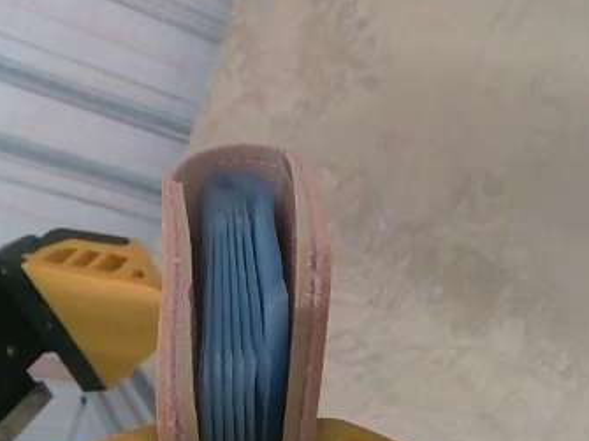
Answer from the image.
lens-to-credit cards at (243, 385) distance: 7 centimeters
lens-to-spot at (301, 122) distance: 53 centimeters
lens-to-spot at (241, 176) distance: 10 centimeters
lens-to-spot at (90, 331) distance: 24 centimeters
lens-to-spot at (6, 150) distance: 68 centimeters
lens-to-spot at (477, 427) distance: 33 centimeters
